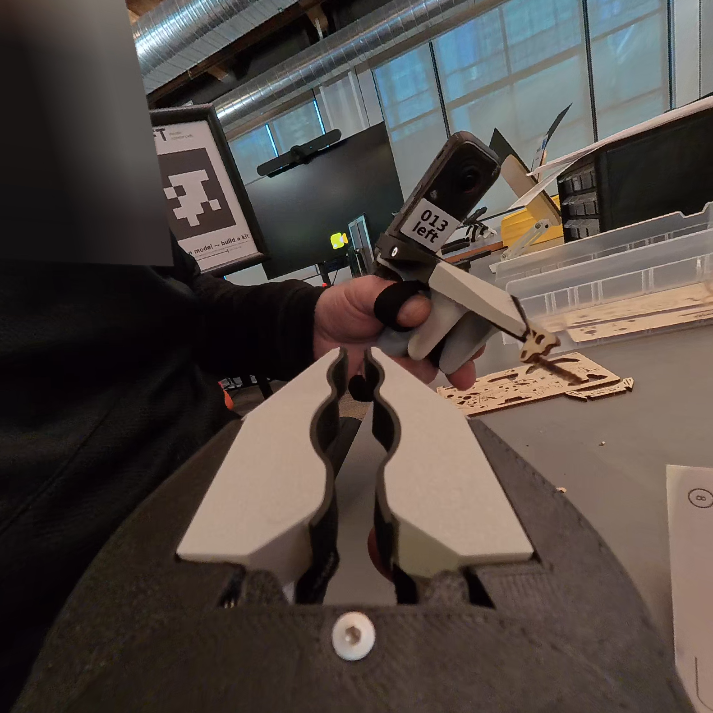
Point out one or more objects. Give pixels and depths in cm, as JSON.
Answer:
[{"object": "plywood sheet", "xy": [529, 381], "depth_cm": 39.5}]

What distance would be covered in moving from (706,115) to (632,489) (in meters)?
0.642

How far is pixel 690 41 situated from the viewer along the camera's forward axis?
151.79 inches

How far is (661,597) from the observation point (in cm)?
15.6

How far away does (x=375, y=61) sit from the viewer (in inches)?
180.08

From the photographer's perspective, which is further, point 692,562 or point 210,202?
point 210,202

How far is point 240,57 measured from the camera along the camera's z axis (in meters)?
4.392

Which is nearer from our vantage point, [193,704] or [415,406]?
[193,704]

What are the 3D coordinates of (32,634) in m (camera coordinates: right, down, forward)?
(-0.148, 0.127, 0.156)

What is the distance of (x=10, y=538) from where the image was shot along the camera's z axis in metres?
0.156

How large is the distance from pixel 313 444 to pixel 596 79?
5.686m

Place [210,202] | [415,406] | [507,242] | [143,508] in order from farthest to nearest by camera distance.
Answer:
1. [507,242]
2. [210,202]
3. [415,406]
4. [143,508]

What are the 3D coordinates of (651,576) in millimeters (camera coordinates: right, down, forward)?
(142, 107, 166)

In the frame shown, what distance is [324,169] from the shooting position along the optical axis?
12.135 feet

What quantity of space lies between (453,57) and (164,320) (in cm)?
545.7

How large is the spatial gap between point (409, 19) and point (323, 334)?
15.719ft

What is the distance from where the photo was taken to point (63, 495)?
17.9 centimetres

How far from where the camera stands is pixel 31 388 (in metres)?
0.191
